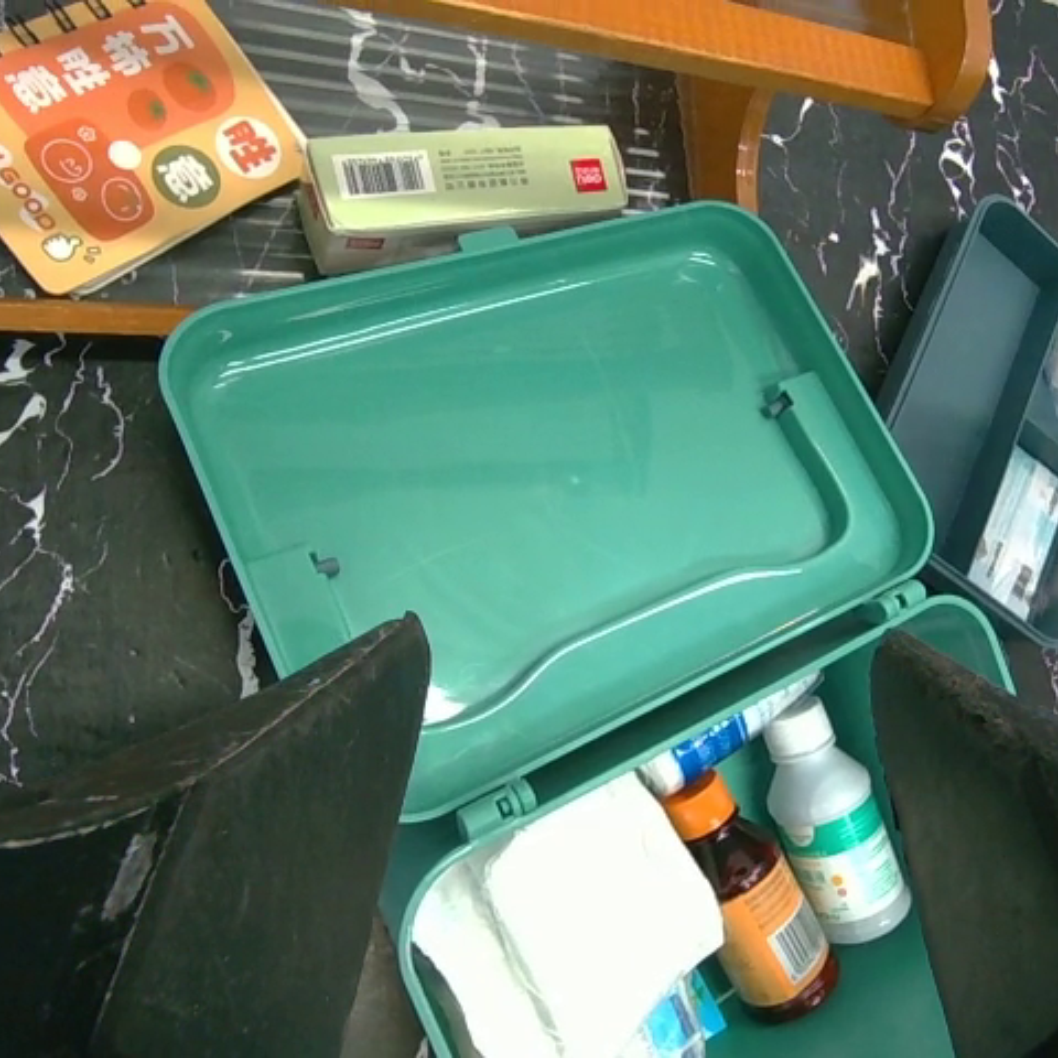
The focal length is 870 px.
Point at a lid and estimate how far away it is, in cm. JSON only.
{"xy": [598, 450], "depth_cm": 29.4}
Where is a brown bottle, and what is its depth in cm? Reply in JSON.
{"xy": [774, 957], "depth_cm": 33.5}
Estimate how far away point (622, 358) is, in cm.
30.9
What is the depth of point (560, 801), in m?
0.229
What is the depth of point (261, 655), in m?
0.315
